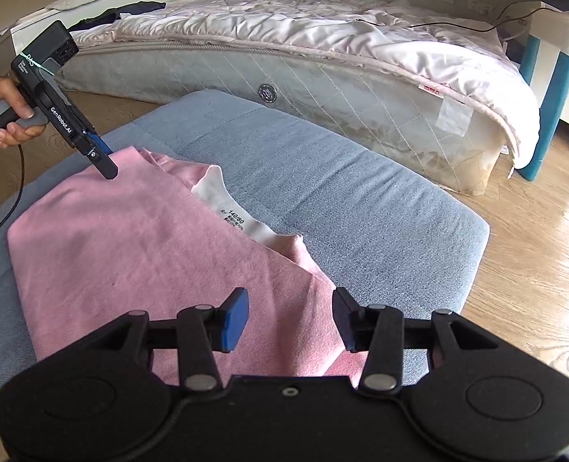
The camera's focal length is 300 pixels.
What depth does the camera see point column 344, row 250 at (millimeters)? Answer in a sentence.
In this image, the depth of point column 344, row 250 is roughly 269 mm.
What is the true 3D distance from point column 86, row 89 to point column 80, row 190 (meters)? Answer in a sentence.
The vector from point column 86, row 89 to point column 80, row 190 has a length of 0.92 m.
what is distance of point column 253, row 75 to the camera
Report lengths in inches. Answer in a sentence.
Point column 253, row 75 lies at roughly 21 in from the camera.
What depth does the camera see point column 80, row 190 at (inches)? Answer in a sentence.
In this image, the depth of point column 80, row 190 is roughly 11 in.
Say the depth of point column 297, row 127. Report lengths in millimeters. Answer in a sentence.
Relative to the camera, point column 297, row 127 sits at a depth of 413 mm.
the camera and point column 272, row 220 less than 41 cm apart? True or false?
True.
